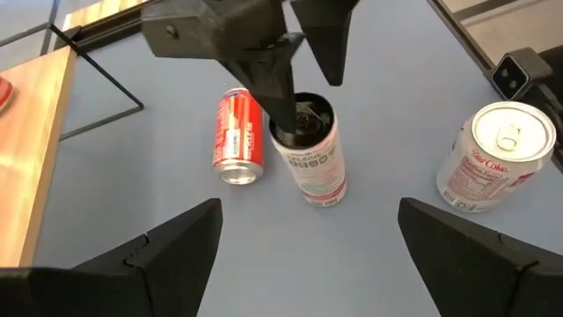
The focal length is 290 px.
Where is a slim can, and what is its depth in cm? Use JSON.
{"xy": [310, 149], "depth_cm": 21.3}
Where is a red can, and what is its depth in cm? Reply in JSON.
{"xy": [239, 137], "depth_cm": 35.0}
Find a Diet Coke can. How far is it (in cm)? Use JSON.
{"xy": [501, 152], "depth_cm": 21.3}
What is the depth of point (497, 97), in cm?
35.6
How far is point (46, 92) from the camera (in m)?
0.334
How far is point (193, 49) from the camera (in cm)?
10.9
